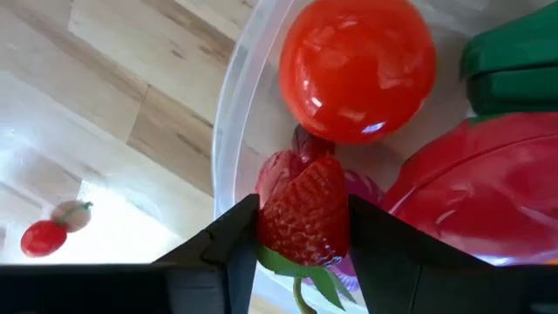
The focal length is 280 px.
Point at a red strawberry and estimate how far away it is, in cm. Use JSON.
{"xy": [302, 217], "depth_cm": 8.5}
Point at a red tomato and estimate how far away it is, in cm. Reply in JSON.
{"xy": [357, 66], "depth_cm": 8.6}
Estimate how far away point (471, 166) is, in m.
0.087
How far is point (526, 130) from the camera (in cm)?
8.3
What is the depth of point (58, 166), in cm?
18.3
